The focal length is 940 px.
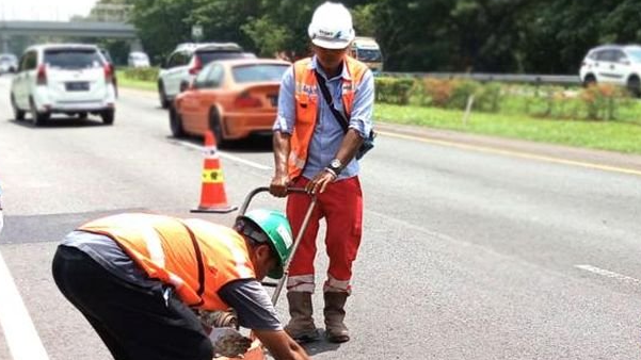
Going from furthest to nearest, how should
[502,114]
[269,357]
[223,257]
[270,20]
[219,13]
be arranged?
[219,13]
[270,20]
[502,114]
[269,357]
[223,257]

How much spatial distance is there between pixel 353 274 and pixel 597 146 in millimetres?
11168

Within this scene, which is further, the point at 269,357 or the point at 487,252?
the point at 487,252

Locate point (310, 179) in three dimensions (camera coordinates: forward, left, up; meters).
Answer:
(5.55, 0.05, 0.00)

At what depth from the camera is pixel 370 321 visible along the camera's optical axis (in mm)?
5926

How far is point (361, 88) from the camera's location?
5620mm

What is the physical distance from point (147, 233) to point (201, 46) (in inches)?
975

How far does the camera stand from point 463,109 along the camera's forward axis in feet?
90.6

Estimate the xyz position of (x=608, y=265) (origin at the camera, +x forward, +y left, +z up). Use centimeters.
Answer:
(739, -230, -68)

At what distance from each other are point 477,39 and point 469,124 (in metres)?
31.4

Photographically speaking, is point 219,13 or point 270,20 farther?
point 219,13

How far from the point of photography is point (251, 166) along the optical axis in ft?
45.6

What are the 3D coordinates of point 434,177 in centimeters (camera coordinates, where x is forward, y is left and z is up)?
(1298, -158, 4)

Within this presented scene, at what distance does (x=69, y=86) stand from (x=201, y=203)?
11.6 m

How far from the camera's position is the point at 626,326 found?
5.70m

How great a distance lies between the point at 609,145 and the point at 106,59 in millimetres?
11083

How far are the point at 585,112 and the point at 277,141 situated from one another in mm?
19160

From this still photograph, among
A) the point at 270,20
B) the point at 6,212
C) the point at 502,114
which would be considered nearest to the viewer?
the point at 6,212

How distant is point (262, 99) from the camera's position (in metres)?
16.1

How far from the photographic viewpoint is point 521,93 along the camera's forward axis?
29097 millimetres

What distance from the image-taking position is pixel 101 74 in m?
20.9

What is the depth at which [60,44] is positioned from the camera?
2058 cm

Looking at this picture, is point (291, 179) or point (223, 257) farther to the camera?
point (291, 179)
